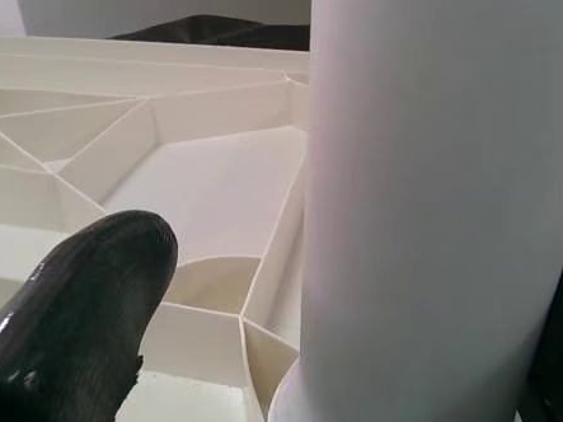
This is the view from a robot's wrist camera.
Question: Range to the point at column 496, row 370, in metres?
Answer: About 0.071 metres from the camera.

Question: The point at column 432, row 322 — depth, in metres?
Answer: Maybe 0.066 metres.

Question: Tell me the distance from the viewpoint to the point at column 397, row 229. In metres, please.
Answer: The point at column 397, row 229 sits about 0.064 metres away.

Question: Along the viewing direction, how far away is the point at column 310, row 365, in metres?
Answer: Roughly 0.083 metres.

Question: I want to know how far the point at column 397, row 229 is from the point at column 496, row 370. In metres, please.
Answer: My estimate is 0.025 metres.

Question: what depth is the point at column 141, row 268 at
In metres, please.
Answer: Approximately 0.082 metres.

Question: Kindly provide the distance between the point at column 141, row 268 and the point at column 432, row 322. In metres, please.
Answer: 0.044 metres

